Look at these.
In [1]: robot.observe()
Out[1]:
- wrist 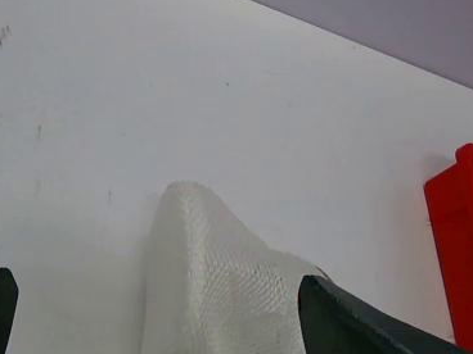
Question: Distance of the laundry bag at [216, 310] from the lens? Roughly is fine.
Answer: 0.30 m

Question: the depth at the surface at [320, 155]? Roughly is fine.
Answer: 0.61 m

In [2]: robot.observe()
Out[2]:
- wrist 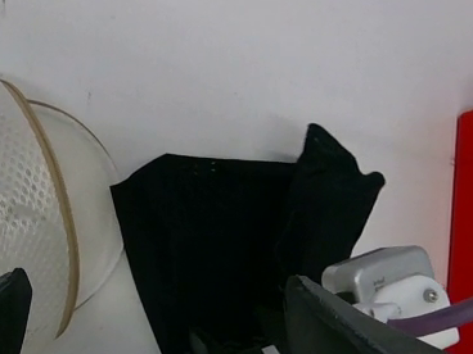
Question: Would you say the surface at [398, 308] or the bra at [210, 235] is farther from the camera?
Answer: the bra at [210, 235]

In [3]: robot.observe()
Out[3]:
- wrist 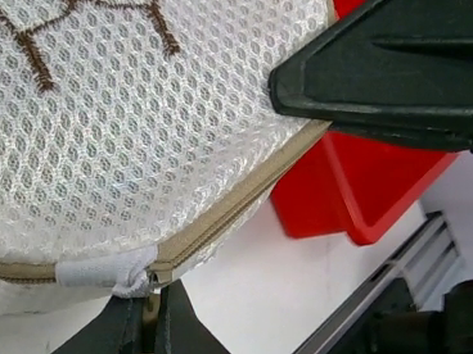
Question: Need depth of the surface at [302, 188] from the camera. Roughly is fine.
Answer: 0.41 m

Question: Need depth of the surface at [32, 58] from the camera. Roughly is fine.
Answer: 0.12 m

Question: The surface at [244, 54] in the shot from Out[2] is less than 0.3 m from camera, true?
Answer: no

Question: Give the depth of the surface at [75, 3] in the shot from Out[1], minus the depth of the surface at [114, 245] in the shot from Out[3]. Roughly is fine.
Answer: 0.41 m

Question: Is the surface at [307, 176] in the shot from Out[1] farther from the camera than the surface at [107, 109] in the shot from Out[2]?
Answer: yes

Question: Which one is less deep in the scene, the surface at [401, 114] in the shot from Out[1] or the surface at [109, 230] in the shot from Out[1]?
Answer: the surface at [109, 230] in the shot from Out[1]

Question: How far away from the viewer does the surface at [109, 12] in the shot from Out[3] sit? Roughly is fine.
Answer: 0.13 m

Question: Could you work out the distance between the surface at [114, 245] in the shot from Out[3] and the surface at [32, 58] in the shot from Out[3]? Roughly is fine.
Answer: 0.05 m

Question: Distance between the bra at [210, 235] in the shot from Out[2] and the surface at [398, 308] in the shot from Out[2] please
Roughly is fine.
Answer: 0.22 m

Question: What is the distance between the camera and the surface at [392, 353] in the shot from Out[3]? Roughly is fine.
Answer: 0.47 m

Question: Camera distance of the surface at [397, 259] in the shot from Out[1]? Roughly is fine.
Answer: 0.60 m

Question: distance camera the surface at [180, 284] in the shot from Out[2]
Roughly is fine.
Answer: 0.38 m

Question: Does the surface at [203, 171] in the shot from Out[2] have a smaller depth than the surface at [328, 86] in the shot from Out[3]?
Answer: no

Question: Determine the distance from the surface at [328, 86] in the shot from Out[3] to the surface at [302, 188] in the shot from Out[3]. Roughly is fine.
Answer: 0.26 m

